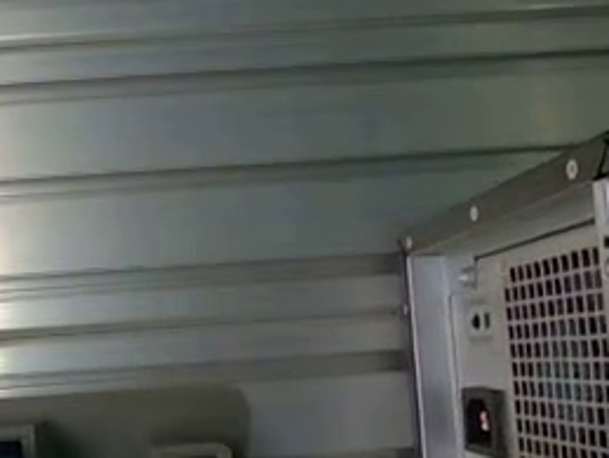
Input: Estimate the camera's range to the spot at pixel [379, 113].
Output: Close to 39 cm.
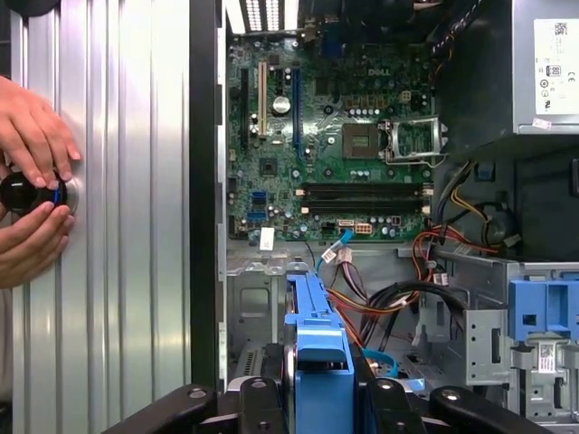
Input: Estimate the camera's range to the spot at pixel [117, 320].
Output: Close to 44 cm.
